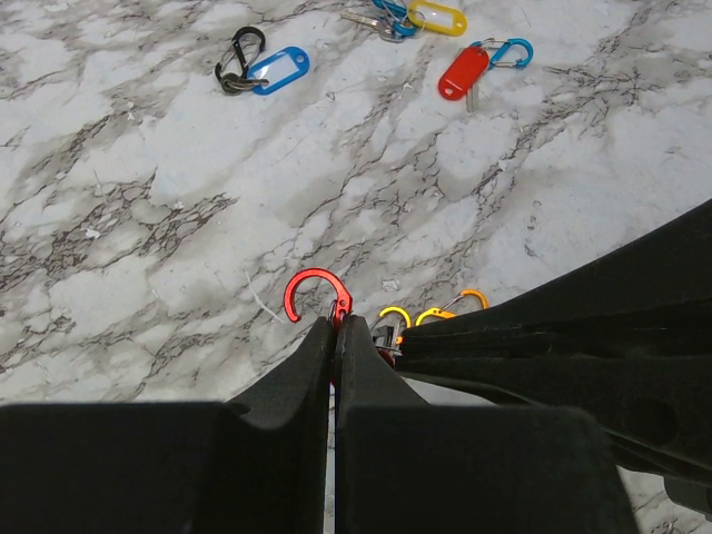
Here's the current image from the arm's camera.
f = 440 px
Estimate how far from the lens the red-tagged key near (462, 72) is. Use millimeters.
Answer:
321
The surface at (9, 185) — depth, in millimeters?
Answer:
277
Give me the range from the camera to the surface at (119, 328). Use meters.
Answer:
0.261
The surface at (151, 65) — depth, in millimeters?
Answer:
308
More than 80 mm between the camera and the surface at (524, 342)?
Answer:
Yep.
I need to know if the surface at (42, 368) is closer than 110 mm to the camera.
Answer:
Nope.
